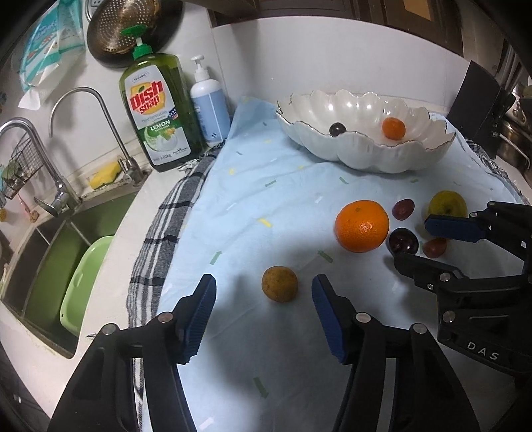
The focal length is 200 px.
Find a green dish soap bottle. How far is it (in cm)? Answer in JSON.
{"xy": [156, 109], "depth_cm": 25.7}
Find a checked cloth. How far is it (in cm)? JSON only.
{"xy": [166, 216], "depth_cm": 23.7}
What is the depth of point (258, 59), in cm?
30.0
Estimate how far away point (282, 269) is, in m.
0.142
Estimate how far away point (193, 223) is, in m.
0.215
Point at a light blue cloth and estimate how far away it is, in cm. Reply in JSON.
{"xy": [266, 186], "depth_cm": 23.9}
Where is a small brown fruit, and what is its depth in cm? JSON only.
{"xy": [278, 288], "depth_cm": 13.2}
